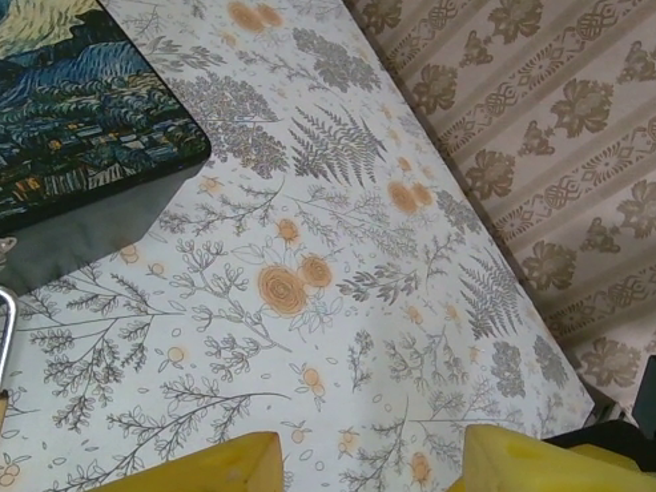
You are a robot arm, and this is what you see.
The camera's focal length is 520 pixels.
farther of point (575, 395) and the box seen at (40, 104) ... point (575, 395)
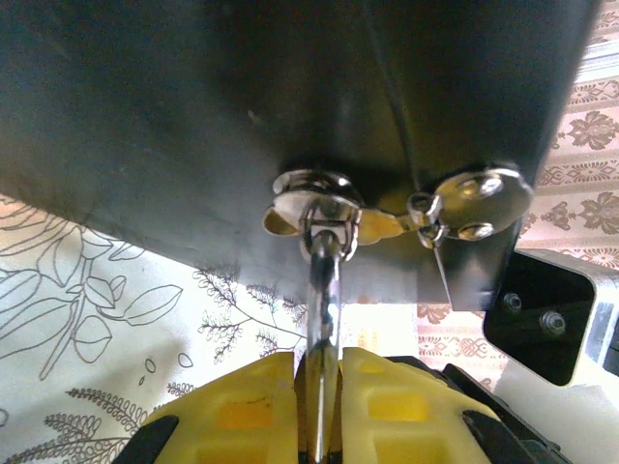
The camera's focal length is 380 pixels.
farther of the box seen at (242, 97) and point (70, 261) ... point (70, 261)
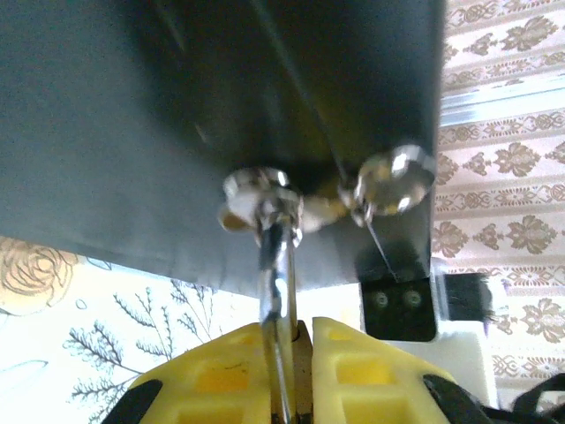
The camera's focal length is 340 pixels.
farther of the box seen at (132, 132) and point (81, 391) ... point (81, 391)
